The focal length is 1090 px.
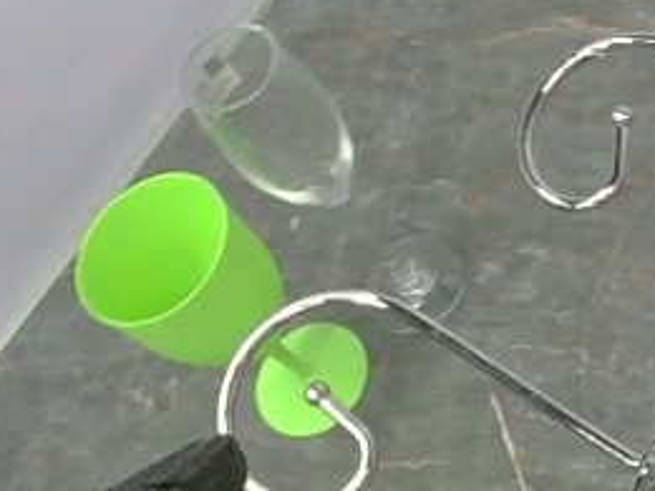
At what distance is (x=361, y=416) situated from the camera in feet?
2.13

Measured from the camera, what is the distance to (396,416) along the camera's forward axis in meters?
0.64

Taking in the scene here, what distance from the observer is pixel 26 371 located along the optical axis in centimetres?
79.0

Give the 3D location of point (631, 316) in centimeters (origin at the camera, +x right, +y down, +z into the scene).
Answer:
(17.3, 4.0, 59.9)

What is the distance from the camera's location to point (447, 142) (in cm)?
72.5

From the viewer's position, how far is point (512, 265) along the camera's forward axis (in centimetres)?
65.3

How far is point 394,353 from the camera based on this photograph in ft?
2.17

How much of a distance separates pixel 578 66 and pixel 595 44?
2.7cm

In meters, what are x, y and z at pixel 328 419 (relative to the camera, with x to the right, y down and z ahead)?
(0.003, 0.104, 0.655)

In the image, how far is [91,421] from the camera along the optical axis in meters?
0.74

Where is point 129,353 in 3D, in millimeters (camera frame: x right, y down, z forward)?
(-124, 73, 755)

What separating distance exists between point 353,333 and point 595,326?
0.506 ft

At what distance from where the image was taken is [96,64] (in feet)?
2.88

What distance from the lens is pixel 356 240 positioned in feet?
2.36

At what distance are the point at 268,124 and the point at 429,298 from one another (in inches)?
7.30
